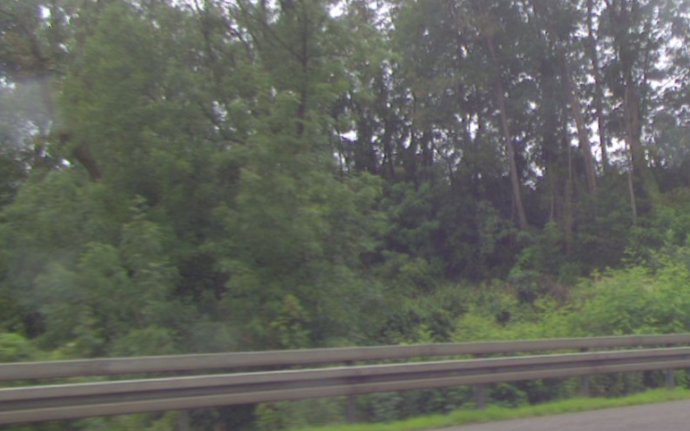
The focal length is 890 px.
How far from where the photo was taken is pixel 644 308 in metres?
21.4

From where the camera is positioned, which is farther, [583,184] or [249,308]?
[583,184]

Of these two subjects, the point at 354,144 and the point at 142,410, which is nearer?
the point at 142,410

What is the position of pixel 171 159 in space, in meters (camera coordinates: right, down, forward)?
(-4.52, -1.40, 24.94)

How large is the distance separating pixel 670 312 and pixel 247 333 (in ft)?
32.4

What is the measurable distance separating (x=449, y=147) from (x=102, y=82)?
1080 inches

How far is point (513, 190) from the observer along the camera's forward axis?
49.8m

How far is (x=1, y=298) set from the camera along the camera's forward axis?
3696cm

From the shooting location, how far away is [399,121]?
5699 cm

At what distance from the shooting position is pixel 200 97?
29697mm

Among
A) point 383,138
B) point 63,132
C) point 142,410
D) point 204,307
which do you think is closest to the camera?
point 142,410

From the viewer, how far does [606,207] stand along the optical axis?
4523 cm

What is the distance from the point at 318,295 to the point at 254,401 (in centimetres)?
1286

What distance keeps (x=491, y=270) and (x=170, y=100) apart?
27056 millimetres

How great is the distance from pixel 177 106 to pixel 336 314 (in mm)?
7664

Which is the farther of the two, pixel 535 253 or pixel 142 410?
pixel 535 253

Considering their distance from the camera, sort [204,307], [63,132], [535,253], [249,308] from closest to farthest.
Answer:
1. [249,308]
2. [204,307]
3. [63,132]
4. [535,253]

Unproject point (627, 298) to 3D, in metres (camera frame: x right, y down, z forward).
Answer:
(6.46, 1.79, 19.56)

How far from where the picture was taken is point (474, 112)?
188 feet

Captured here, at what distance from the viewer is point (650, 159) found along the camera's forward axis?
147 feet

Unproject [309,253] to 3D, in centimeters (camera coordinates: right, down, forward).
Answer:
(-87, 99, 2413)

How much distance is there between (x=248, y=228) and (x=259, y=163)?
1.53 meters

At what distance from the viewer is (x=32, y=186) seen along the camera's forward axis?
30.4m
